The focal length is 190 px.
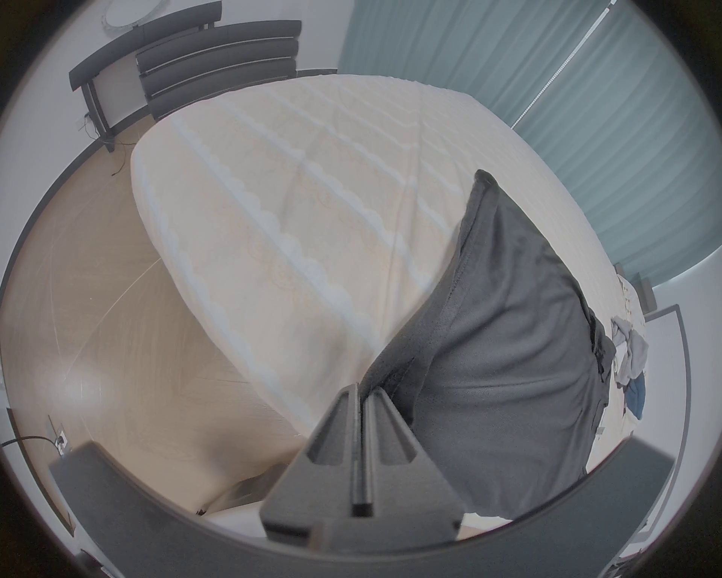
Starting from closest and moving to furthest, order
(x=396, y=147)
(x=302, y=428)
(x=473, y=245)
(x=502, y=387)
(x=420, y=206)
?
(x=302, y=428), (x=502, y=387), (x=473, y=245), (x=420, y=206), (x=396, y=147)

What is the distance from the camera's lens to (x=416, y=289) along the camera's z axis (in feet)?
0.524

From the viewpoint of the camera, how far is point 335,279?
0.475 ft

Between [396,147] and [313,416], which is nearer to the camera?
[313,416]

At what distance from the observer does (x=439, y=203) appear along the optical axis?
0.682 feet

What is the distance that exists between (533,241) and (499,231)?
3.33 inches

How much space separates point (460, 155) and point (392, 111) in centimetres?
14.9

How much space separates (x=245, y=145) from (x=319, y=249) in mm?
160

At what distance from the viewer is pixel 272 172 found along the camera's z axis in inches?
6.39

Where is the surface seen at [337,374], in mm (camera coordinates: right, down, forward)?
(-15, 58, 125)

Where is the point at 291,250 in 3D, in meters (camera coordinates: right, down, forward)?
(-0.052, -0.029, 0.143)

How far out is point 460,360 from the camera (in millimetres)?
135

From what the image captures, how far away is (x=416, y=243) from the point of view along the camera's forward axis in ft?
0.578

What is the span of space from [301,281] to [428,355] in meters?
0.104

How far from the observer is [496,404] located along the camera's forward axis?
0.131 metres

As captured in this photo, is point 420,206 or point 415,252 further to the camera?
point 420,206

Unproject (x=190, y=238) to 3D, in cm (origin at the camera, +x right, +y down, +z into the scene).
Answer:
(-13.9, -4.1, 12.6)

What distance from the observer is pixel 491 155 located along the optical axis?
0.343 meters

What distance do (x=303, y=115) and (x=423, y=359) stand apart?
0.324 meters

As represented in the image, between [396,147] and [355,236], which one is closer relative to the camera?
[355,236]

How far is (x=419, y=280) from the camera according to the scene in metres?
0.163

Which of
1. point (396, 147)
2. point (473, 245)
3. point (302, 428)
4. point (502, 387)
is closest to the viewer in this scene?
point (302, 428)

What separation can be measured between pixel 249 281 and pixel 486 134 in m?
0.700
